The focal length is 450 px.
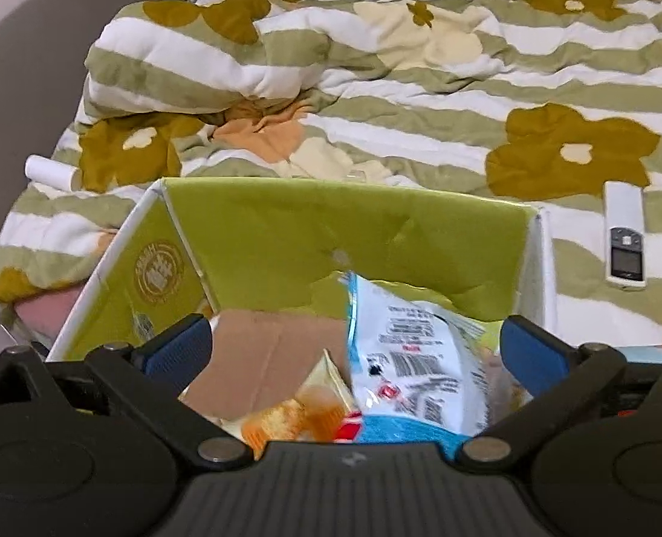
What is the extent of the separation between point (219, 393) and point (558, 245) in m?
0.42

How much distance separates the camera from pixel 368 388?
20.9 cm

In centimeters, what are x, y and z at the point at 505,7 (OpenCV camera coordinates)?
(36.1, -53.5, 77.1)

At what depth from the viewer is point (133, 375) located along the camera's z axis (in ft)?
0.27

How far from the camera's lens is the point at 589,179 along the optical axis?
0.55 metres

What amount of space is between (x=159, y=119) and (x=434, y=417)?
811 mm

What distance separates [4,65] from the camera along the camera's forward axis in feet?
2.52

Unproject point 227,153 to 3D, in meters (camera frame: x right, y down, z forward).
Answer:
(-0.180, -0.194, 0.743)

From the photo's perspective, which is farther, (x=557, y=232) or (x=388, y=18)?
(x=388, y=18)

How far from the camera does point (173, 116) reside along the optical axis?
80.5 centimetres

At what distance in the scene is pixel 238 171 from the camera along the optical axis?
689mm

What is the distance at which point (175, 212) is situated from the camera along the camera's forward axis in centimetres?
30.6

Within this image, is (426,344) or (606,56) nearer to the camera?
(426,344)

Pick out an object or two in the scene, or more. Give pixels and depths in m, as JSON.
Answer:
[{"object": "grey headboard", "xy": [14, 83], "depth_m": 0.800}, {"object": "white roll", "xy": [51, 172], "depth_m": 0.770}, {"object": "white remote", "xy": [624, 234], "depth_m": 0.483}]

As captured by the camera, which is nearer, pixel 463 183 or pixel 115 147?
pixel 463 183

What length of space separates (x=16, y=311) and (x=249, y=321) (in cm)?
66.2

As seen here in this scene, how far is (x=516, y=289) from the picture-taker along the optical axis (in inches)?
9.65
